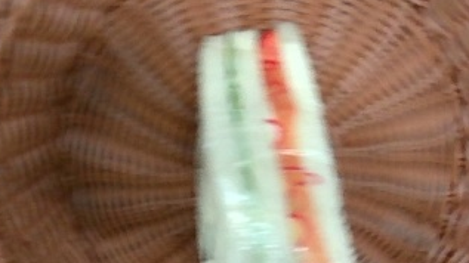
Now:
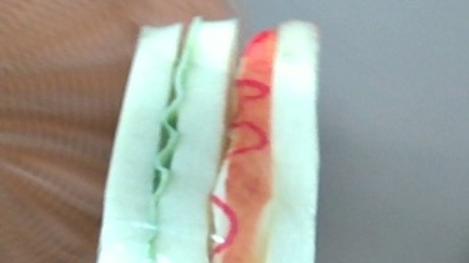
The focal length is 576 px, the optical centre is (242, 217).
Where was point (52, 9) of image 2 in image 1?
[401, 112]
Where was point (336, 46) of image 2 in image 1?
out of view
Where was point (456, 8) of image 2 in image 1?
out of view
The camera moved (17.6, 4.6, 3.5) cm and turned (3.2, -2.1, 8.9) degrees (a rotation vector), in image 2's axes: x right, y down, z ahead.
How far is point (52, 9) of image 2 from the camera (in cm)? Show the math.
Same point in image 1: (401, 112)
Lens distortion: small
Corrected for the turn = (401, 112) rotated by (-3.2, 2.1, -8.9) degrees = (406, 119)
Parallax in x = 406 - 52 = 354 px
Pixels from centre = 406 - 242 = 164 px
Depth = (focal length * move right - pixels from centre * move ahead) / parallax = (576 * 17.6 - 164 * 3.5) / 354 = (10137.6 - 574) / 354 = 9563.6 / 354 = 27.0 cm
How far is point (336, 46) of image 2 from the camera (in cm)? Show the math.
Same point in image 1: out of view, so can't triangulate
Depth by eye ≈ 28.9 cm
